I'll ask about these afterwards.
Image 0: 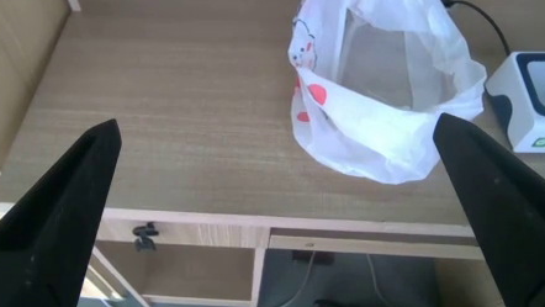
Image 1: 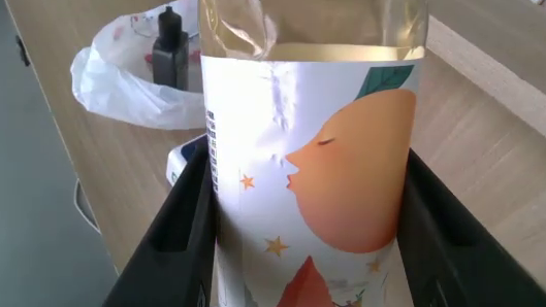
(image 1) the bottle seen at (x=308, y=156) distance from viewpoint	3.4 inches
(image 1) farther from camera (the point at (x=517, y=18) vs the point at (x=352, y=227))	the point at (x=517, y=18)
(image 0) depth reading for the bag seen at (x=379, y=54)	22.5 inches
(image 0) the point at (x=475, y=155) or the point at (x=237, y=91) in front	the point at (x=475, y=155)
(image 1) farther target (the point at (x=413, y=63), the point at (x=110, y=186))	the point at (x=110, y=186)
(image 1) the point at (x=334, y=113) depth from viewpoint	3.2 inches
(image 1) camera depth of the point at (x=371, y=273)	4.1 inches
